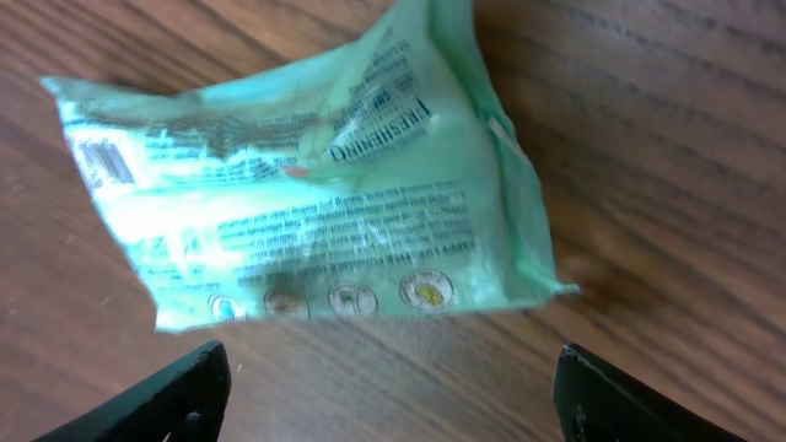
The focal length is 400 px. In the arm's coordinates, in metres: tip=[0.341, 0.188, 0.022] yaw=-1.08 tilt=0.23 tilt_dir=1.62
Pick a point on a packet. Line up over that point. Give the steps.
Packet: at (315, 189)
Where the gripper would land: (409, 302)
Gap right in the picture ≈ -0.018 m
Gap up in the picture ≈ 0.041 m
Picture right, in the arm's axes = (cos(yaw), sin(yaw)) = (cos(-1.08), sin(-1.08)) = (0.471, -0.882)
Picture up, in the arm's axes = (-sin(yaw), cos(yaw)) = (0.882, 0.471)
Move = gap right · picture right + gap up · picture up = -0.018 · (0.471, -0.882) + 0.041 · (0.882, 0.471) = (0.028, 0.035) m
Goal = tip + move = (0.341, 0.188) + (0.028, 0.035) = (0.369, 0.223) m
Distance to move = √(0.028² + 0.035²) = 0.045 m
Already lined up (within 0.02 m)? 0.045 ≥ 0.02, so no
